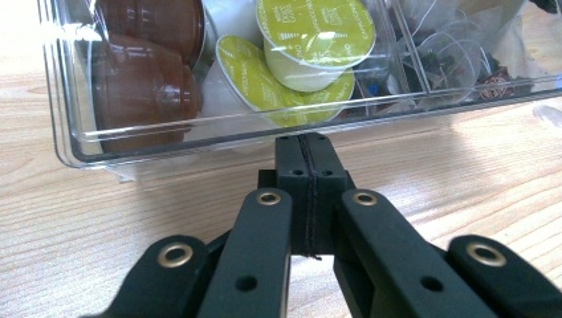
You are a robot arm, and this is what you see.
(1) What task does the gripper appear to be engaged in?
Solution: The gripper appears to be positioned near a container of capsules, possibly in order to pick one up or place one inside, although its jaws are closed.
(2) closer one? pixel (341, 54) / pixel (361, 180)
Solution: The closer one is pixel (341, 54).
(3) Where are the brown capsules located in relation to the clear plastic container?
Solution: The brown capsules are inside the clear plastic container, in its left-hand part.
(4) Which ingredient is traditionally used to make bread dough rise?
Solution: Yeast.
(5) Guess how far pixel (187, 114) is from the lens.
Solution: About 10.9 centimetres from the camera.
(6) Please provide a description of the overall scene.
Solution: A black gripper with its jaws closed extends from the bottom of the image over a light wood-grain surface. Beyond it stands a transparent, divided container holding brown capsules, capsules with green lids, and various small items on the right. The container is only partly visible, as it extends past the top of the image.
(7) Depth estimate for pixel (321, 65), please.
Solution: Roughly 11.4 centimetres from the viewpoint.
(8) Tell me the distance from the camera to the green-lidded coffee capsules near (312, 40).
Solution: Estimated at 11.7 centimetres.
